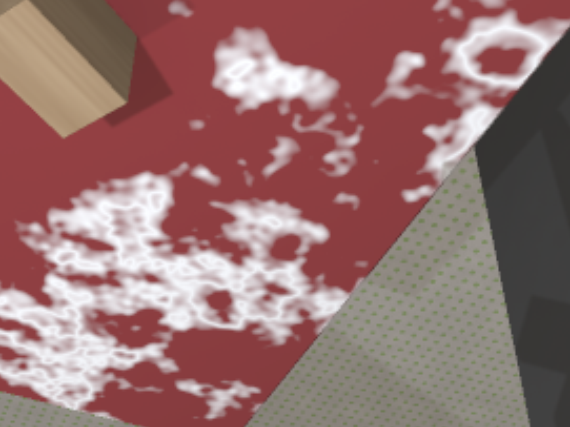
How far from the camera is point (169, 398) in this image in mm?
508

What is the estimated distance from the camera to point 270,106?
0.38 metres

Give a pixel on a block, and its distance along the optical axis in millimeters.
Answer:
(51, 38), 309 millimeters

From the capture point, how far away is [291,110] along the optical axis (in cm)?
37.7

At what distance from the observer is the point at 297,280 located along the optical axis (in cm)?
44.5

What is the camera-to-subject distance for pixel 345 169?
399 mm

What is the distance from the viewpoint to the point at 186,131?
15.11 inches

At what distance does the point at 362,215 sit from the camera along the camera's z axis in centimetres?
41.7
